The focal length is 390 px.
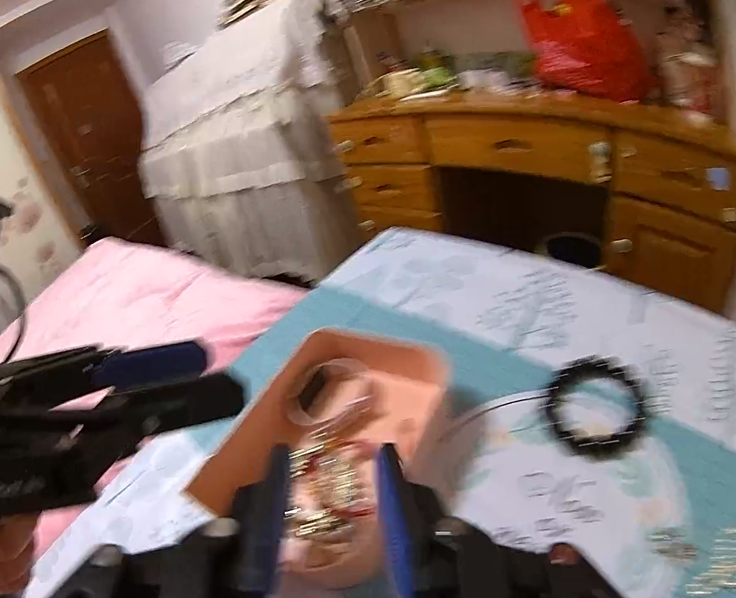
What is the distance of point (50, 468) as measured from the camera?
6.8 centimetres

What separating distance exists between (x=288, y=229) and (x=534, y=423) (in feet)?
4.251

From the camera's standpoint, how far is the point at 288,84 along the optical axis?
3.788 feet

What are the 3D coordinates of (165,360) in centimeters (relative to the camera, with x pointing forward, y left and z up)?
(16.7, 9.9, -2.8)

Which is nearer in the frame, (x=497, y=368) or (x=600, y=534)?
(x=600, y=534)

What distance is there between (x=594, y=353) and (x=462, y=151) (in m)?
0.771

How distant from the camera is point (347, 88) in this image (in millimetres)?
1228

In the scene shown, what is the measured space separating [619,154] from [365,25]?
95.4 cm

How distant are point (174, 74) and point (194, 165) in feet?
2.089

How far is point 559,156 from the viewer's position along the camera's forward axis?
76.1 cm

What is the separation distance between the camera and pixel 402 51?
4.167 ft

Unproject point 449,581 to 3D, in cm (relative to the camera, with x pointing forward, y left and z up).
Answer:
(6.1, -1.8, -5.6)

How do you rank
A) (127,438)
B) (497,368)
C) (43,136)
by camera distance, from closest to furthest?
(127,438), (497,368), (43,136)

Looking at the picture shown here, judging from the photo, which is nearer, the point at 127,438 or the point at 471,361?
the point at 127,438

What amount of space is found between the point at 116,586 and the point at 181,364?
13.5 centimetres

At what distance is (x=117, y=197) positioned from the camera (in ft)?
8.741

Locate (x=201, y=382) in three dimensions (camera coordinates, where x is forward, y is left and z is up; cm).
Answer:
(12.5, 5.9, -2.9)

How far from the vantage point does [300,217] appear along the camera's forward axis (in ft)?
4.379

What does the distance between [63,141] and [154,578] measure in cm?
346.7

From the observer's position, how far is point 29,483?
6.3 cm

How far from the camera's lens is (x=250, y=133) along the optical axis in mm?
1236

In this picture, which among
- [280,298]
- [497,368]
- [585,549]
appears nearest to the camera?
[585,549]

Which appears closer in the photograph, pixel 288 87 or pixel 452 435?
pixel 452 435
